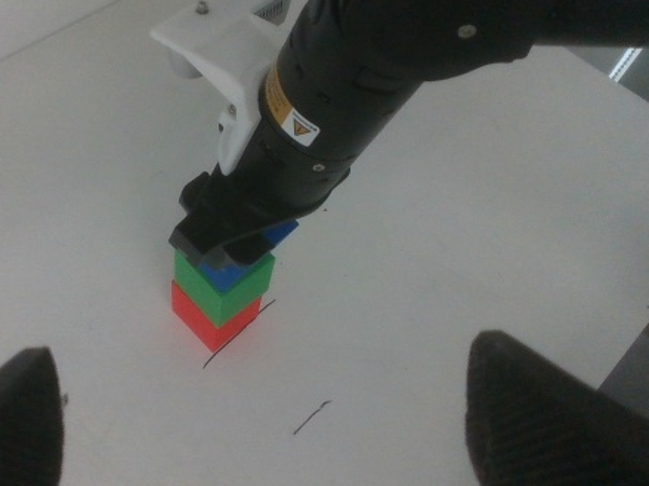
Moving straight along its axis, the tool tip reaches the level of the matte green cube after 29.9 centimeters.
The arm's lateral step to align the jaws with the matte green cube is 2.1 centimeters left.
